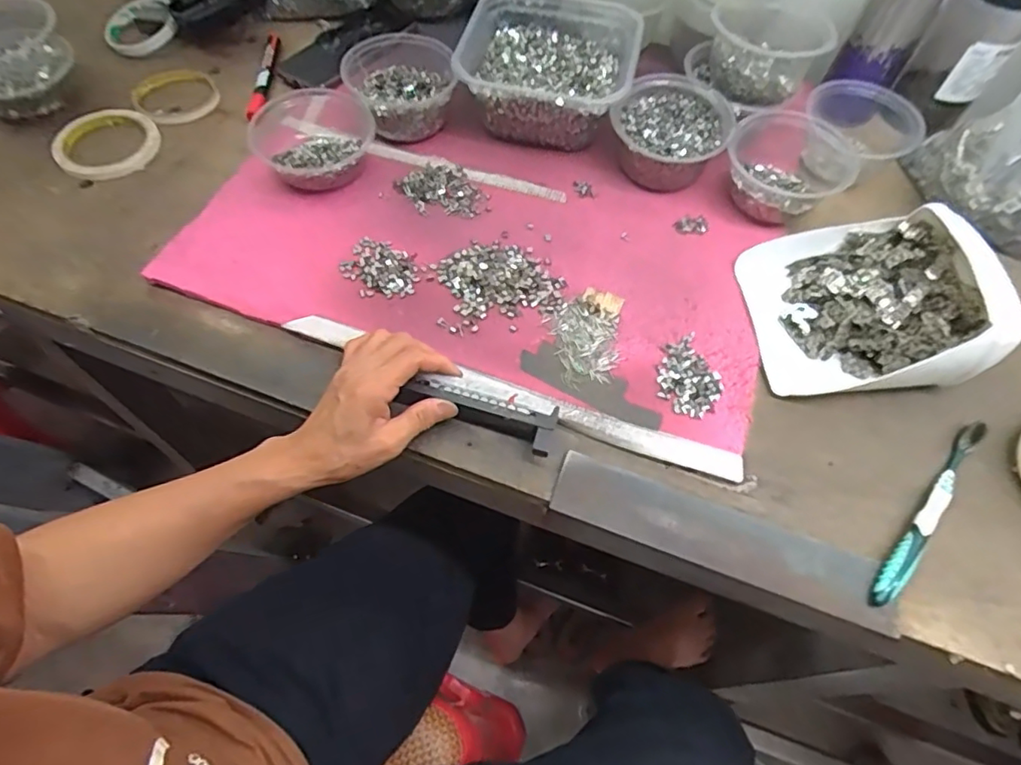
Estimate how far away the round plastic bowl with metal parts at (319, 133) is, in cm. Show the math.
Edge pixels: (247, 137), (374, 137)
Actual size parallel to the image plane ~ 12.6 cm
Size in pixels = 374 - 247 = 127 px
Focal length ~ 590 px
Distance = focal length * actual size / size in pixels = 590 * 12.6 / 127 = 58.5 cm
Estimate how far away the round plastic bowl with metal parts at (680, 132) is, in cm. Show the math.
Edge pixels: (610, 122), (736, 122)
Actual size parallel to the image plane ~ 12.6 cm
Size in pixels = 736 - 610 = 126 px
Distance = focal length * actual size / size in pixels = 590 * 12.6 / 126 = 59.0 cm
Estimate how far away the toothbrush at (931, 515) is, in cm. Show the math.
Edge pixels: (983, 422), (874, 607)
Actual size parallel to the image plane ~ 15.8 cm
Size in pixels = sqrt((983 - 874)**2 + (607 - 422)**2) = 215 px
Distance = focal length * actual size / size in pixels = 590 * 15.8 / 215 = 43.4 cm
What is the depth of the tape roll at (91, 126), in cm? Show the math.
Edge pixels: (52, 158), (159, 131)
Actual size parallel to the image plane ~ 11.2 cm
Size in pixels = sqrt((159 - 52)**2 + (158 - 131)**2) = 110 px
Distance = focal length * actual size / size in pixels = 590 * 11.2 / 110 = 60.1 cm
